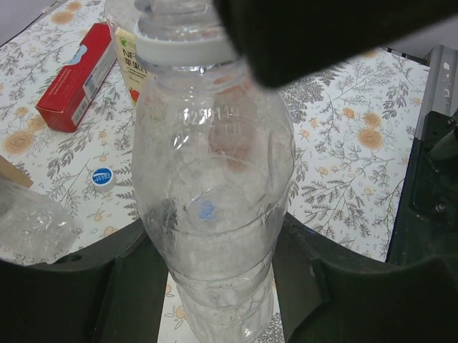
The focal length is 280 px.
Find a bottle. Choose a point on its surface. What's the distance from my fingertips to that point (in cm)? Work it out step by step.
Where the fingertips would meet: at (220, 208), depth ≈ 14.9 cm
Bottle: at (37, 229), depth ≈ 34.5 cm
Ahead = object depth − fingertip depth = 34.5 − 14.9 = 19.6 cm
Right of the fingertips ≈ -23.0 cm
Down from the fingertips ≈ 5.0 cm
Total distance = √(ahead² + right² + down²) = √(19.6² + (-23.0)² + 5.0²) = 30.6 cm
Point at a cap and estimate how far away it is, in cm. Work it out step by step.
Pixel: (104, 178)
Opposite edges: (92, 181), (115, 177)
Size in the image = √((115 − 92)² + (181 − 177)²) = 23 px
True size ≈ 3.0 cm
Distance = focal length × true size ÷ size in the image = 280 × 3.0 ÷ 23 = 36.5 cm
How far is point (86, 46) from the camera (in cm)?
43.2
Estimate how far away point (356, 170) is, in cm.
41.3
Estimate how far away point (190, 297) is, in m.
0.11
